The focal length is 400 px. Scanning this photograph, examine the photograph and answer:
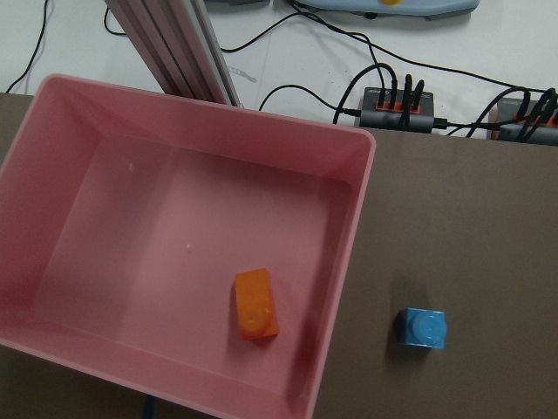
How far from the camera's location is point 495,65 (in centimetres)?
57.4

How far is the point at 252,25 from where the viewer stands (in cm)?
64.6

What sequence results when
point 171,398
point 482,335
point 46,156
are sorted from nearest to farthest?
point 171,398
point 482,335
point 46,156

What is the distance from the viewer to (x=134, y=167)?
1.521ft

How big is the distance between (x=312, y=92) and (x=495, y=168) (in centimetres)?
25.5

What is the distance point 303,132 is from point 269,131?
0.034 m

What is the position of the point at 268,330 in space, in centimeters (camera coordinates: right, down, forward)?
(-1.0, 10.6, 35.1)

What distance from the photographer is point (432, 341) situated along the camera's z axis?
0.329m

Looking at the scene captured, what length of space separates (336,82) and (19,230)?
446 mm

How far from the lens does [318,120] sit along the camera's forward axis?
580mm

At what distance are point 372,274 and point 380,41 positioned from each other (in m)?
0.383

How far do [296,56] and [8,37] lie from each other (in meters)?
0.514

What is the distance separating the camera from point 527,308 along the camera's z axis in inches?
14.85

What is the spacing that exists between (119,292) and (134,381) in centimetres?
13.7

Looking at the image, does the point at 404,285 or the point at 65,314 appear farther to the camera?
the point at 65,314

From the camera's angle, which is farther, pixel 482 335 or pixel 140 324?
pixel 140 324

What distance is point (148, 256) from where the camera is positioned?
43.0cm

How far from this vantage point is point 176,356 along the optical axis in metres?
0.397

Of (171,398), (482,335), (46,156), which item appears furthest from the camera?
(46,156)

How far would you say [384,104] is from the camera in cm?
54.1

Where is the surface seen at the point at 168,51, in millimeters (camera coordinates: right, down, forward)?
(-93, -130, 336)

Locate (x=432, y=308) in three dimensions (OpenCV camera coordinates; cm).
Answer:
(14.5, 9.6, 38.6)
